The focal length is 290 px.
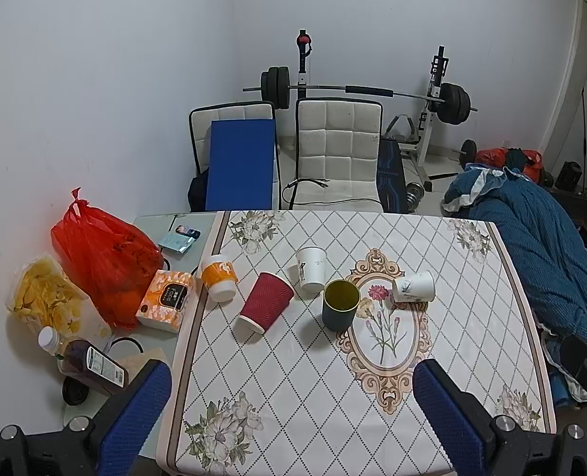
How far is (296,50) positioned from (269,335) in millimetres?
2457

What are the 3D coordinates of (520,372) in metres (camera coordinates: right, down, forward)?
(0.550, 0.306, 0.475)

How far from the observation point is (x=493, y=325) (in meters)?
0.574

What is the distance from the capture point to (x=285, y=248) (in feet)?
2.459

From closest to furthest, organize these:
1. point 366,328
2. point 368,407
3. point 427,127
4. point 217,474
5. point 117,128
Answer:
point 217,474
point 368,407
point 366,328
point 117,128
point 427,127

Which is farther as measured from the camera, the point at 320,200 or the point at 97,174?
the point at 320,200

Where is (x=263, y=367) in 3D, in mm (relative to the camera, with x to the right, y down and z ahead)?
(-60, 254, 526)

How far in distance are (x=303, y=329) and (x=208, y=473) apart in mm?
356

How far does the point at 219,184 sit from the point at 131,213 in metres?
0.522

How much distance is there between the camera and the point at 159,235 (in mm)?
805

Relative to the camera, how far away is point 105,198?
0.701m

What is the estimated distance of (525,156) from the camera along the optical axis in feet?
6.868

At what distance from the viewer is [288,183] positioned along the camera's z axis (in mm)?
1607

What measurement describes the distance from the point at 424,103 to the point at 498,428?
2.975 m

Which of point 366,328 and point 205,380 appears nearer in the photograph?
point 205,380

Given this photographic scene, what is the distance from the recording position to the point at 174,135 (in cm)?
116.9

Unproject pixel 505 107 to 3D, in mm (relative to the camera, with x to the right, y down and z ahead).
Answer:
(2186, -1441, 2182)

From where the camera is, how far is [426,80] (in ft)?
7.231

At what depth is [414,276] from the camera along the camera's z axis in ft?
1.994

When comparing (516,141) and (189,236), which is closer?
(189,236)

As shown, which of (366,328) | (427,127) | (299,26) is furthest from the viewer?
(427,127)

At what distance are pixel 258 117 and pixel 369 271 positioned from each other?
1000 millimetres

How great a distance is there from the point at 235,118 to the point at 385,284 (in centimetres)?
110.5
